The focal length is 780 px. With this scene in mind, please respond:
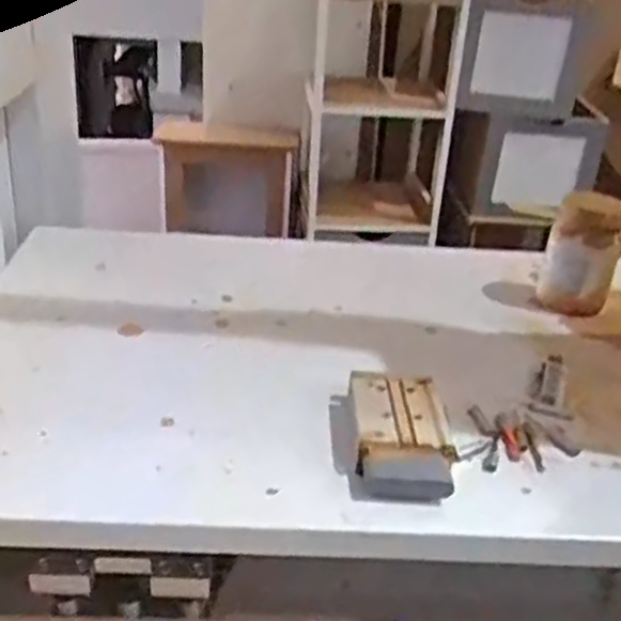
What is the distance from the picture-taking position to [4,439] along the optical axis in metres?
0.679

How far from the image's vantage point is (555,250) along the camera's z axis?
98.9 centimetres

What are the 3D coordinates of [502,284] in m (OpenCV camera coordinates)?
(0.252, -0.033, 1.037)

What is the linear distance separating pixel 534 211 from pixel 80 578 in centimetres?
135.3

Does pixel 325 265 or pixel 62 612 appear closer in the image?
pixel 62 612

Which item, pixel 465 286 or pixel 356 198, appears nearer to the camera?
pixel 465 286

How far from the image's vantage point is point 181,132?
2.027m

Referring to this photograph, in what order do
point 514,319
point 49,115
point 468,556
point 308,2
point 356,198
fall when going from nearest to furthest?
point 468,556
point 514,319
point 49,115
point 308,2
point 356,198

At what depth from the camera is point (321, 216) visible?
6.508 feet

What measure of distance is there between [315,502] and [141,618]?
0.205m

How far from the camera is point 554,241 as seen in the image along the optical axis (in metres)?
0.997

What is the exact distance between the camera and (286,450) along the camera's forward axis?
70.5cm

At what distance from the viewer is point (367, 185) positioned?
2.028 m

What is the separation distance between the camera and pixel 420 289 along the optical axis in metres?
1.064

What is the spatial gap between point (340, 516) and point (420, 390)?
0.167 metres

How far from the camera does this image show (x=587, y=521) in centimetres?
64.3

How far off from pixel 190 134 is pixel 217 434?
1.429 metres

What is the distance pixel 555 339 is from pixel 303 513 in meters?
0.437

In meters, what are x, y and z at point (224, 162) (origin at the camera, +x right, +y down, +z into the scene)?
(-0.200, -0.344, 1.835)

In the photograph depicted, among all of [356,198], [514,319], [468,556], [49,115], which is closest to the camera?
[468,556]

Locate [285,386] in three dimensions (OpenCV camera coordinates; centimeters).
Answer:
(-2.5, 7.8, 80.1)

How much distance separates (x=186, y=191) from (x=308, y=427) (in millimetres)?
1217

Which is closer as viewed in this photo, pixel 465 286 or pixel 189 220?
pixel 465 286
